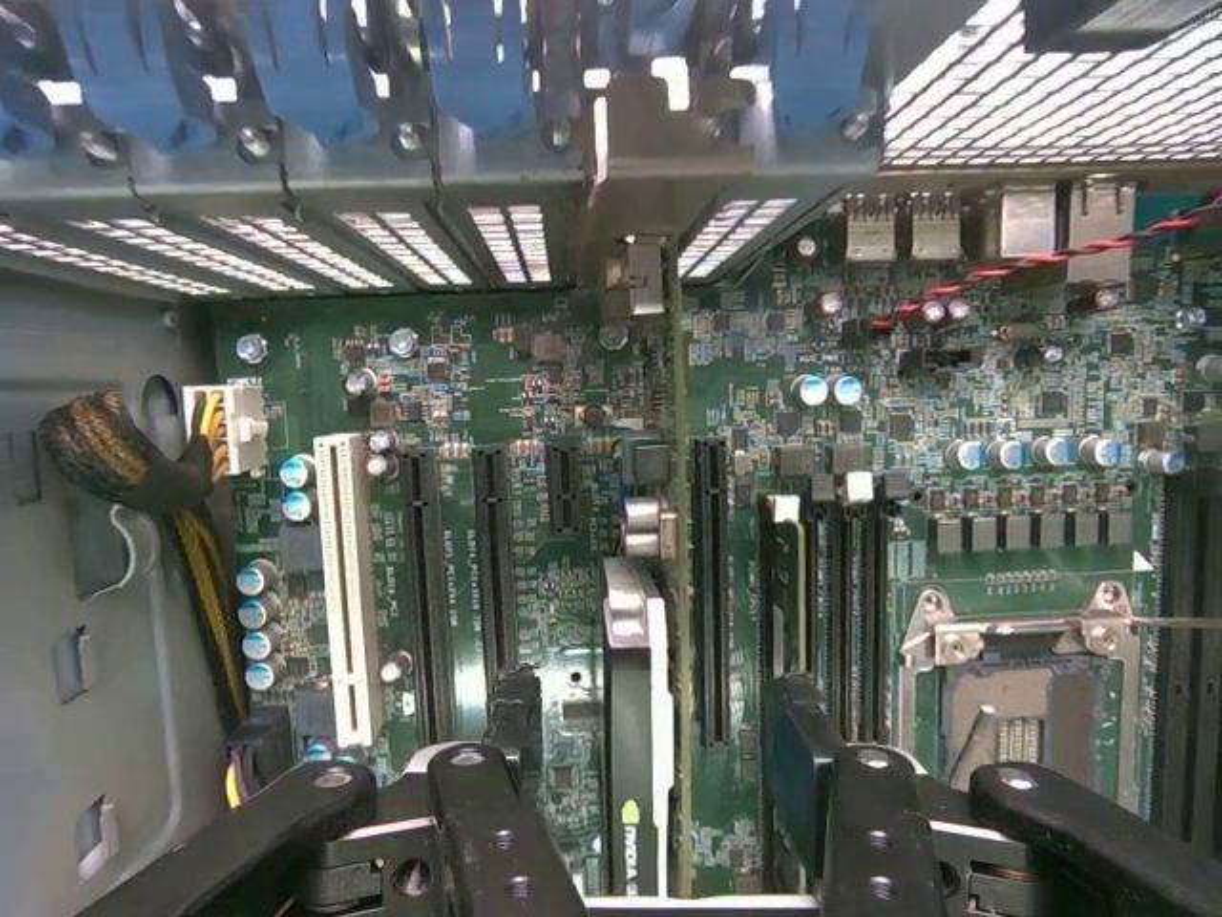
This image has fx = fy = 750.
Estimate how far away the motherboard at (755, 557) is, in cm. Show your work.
True span ≈ 27.0 cm
Edge pixels: (243, 606), (1159, 520)
Span in pixels = sqrt((1159 - 243)^2 + (606 - 520)^2) = 920 px
Depth = focal length * true span / span in pixels = 750 * 27.0 / 920 = 22.0 cm
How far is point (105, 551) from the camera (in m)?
0.164
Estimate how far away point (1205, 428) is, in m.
0.221
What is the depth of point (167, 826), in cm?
18.6
